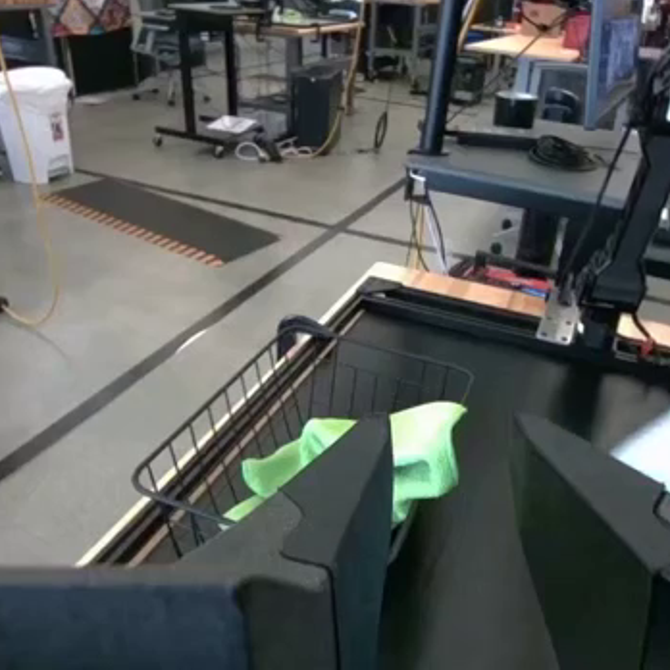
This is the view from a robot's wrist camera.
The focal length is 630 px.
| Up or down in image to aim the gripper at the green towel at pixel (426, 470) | down |
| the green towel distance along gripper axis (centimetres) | 32 |
